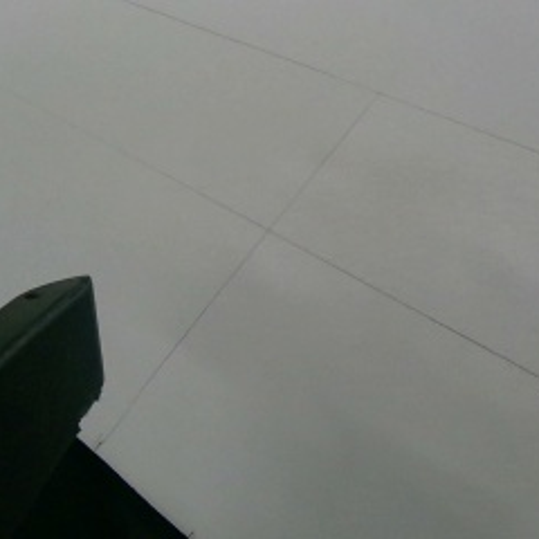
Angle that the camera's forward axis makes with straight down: 29°
